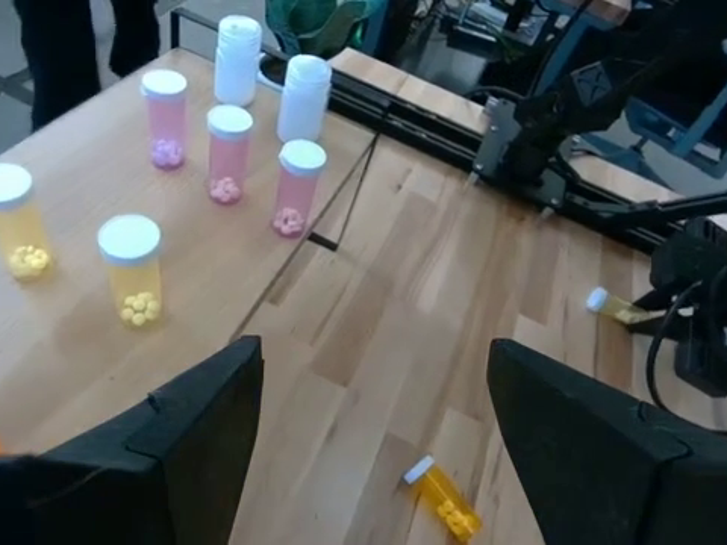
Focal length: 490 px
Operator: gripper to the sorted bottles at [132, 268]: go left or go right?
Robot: left
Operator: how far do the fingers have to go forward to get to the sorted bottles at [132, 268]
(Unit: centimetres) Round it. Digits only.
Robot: 11
